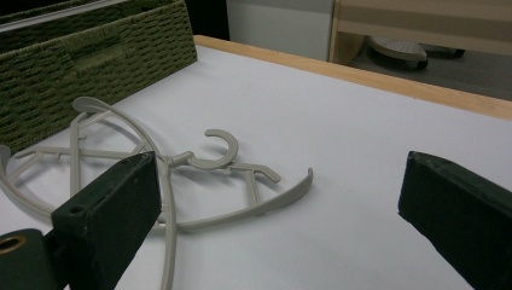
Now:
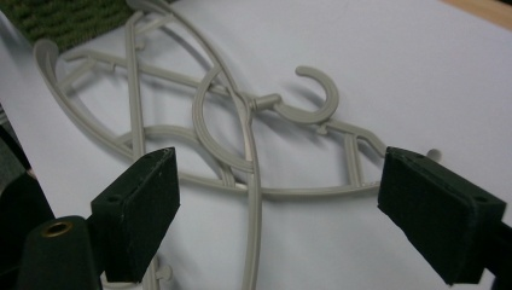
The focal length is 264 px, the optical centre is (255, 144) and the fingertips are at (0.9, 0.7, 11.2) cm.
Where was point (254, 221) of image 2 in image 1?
[168, 251]
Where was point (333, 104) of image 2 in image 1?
[234, 151]
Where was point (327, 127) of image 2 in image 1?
[231, 169]
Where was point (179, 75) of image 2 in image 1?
[115, 152]
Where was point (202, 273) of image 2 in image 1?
out of view
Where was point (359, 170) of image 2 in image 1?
[257, 195]
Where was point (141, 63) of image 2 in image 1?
[83, 149]
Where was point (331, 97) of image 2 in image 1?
[232, 146]
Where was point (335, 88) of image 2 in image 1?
[234, 139]
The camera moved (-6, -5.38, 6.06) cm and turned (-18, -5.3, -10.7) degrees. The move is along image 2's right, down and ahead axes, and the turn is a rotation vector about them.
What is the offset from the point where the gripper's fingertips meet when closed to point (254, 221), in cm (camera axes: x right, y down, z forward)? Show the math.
Same point in image 1: (168, 251)
Lens distortion: small
Corrected for the turn = (168, 251) rotated by (18, 5.3, 10.7) degrees = (190, 148)
Parallax in y = 148 - 221 = -73 px
Pixels from centre = 148 - 144 = 4 px
Depth = (focal length * move down - pixels from centre * move ahead) / parallax = (264 * (-5.38) - 4 * 6.06) / (-73) = (-1420.32 - 24.24) / (-73) = -1444.56 / (-73) = 19.8 cm
Right of the camera = (x - centre x) * depth / focal length = (254 - 255) * 19.8 / 264 = -0.1 cm
Down from the camera = (y - centre y) * depth / focal length = (221 - 144) * 19.8 / 264 = 5.8 cm
From the fingertips = (right, down, depth) - fingertips = (-0.1, 5.8, 19.8) - (0.9, 0.7, 11.2) = (-1.0, 5.1, 8.6) cm
Between the fingers? no
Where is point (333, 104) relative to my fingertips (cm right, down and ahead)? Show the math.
Same point in image 1: (234, 151)
Lens distortion: small
Corrected for the turn = (234, 151) rotated by (18, 5.3, 10.7) degrees = (265, 65)
Parallax in x = 265 - 333 = -68 px
Pixels from centre = 265 - 255 = 10 px
Depth = (focal length * move right - pixels from centre * move ahead) / parallax = (264 * (-6) - 10 * 6.06) / (-68) = (-1584 - 60.6) / (-68) = -1644.6 / (-68) = 24.2 cm
Right of the camera = (x - centre x) * depth / focal length = (333 - 255) * 24.2 / 264 = 7.1 cm
Down from the camera = (y - centre y) * depth / focal length = (104 - 144) * 24.2 / 264 = -3.7 cm
From the fingertips = (right, down, depth) - fingertips = (7.1, -3.7, 24.2) - (0.9, 0.7, 11.2) = (6.2, -4.4, 13.0) cm
Between the fingers? no
